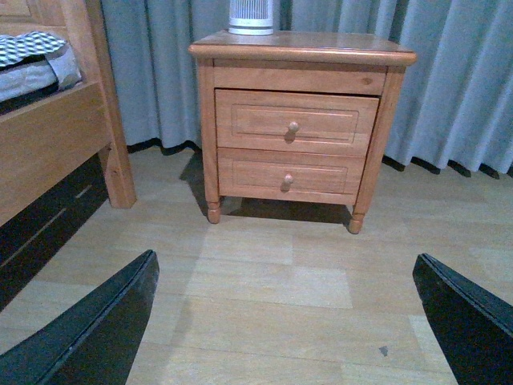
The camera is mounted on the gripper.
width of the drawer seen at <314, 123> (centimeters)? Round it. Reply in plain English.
The drawer seen at <314, 123> is approximately 13 cm in width.
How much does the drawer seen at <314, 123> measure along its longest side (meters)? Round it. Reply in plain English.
The longest side of the drawer seen at <314, 123> is approximately 0.36 m.
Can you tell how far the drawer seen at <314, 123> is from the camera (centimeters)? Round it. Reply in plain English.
The estimated depth of the drawer seen at <314, 123> from the camera is 73 cm.
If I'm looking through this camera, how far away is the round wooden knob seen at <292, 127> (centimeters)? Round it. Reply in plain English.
The round wooden knob seen at <292, 127> lies at roughly 74 cm from the camera.
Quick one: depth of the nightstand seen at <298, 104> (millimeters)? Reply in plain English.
From the lens, the nightstand seen at <298, 104> is about 716 mm away.
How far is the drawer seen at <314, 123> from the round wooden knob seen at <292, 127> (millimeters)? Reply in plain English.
From the drawer seen at <314, 123> to the round wooden knob seen at <292, 127> it is 50 mm.
